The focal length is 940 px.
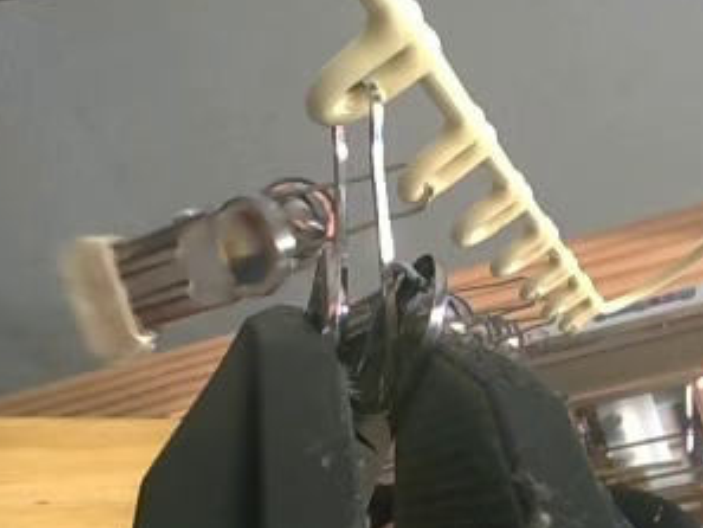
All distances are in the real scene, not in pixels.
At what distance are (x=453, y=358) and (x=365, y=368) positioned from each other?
1.4 cm

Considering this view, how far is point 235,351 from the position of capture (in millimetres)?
80

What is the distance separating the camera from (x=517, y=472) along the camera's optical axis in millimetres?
70

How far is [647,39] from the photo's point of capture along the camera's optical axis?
606 mm

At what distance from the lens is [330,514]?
0.209 feet

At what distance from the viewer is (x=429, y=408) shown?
8.7cm

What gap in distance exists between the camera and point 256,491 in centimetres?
6.4

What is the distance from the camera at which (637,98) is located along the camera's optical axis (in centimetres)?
61.3

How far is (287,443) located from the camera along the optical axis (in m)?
0.067

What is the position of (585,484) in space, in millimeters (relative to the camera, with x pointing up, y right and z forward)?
(-17, 18, 73)

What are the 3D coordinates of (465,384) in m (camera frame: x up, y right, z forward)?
(-0.011, 0.010, 0.083)

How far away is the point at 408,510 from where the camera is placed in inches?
3.35

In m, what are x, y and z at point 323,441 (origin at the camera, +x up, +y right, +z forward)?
(-0.013, -0.002, 0.069)
